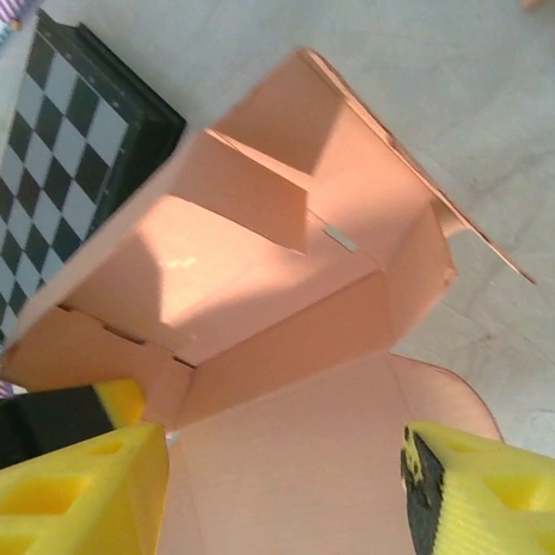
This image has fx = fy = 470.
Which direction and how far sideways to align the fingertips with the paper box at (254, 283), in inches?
Roughly 0.5 in to the left for the paper box at (254, 283).
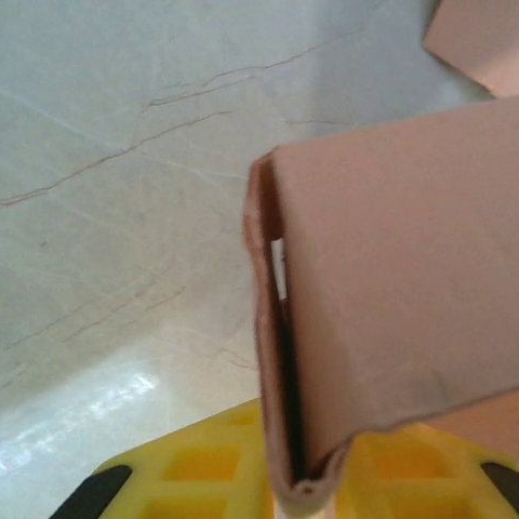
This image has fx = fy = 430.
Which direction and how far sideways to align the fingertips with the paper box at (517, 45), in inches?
Roughly 3.4 in to the right for the paper box at (517, 45).
